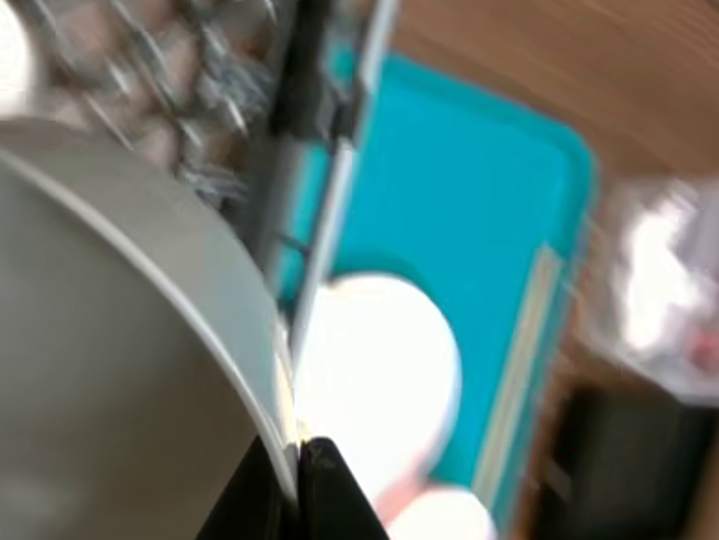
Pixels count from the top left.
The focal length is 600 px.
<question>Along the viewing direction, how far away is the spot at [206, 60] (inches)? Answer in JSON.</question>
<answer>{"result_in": 12.9}</answer>
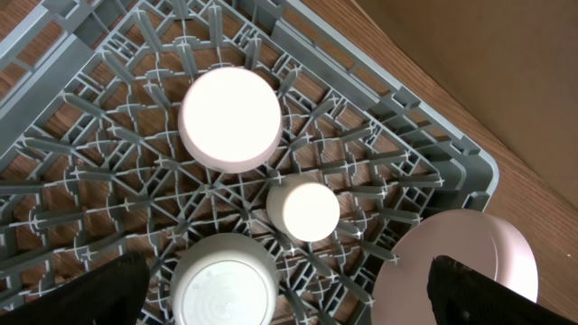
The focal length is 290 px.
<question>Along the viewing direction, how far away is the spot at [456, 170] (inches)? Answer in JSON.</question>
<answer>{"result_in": 15.5}</answer>
